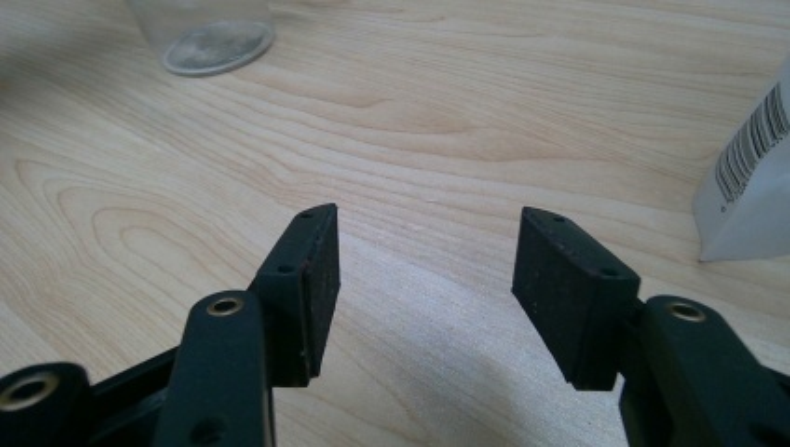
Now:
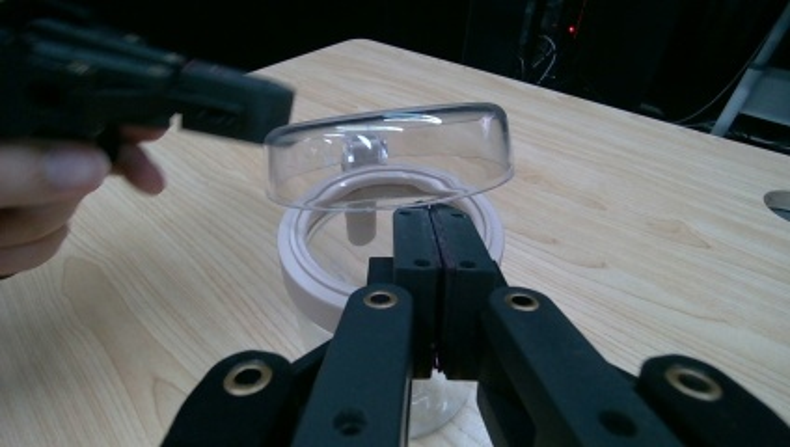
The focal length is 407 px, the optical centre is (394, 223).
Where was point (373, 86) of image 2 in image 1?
out of view
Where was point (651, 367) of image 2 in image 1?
on the gripper
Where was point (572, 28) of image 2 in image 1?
out of view
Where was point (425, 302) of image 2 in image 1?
on the gripper
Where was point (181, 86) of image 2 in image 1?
out of view
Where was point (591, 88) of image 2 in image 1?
out of view
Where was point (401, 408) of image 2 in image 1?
on the gripper
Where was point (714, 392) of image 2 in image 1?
on the gripper
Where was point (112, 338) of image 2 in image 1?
out of view
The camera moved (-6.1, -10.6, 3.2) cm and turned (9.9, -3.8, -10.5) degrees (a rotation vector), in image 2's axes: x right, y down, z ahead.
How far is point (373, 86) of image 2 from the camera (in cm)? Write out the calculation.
Same point in image 1: out of view, so can't triangulate
Depth by eye ≈ 47.0 cm
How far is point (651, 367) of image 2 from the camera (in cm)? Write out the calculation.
Same point in image 1: it moves with the camera, so can't triangulate
Depth by eye ≈ 5.6 cm
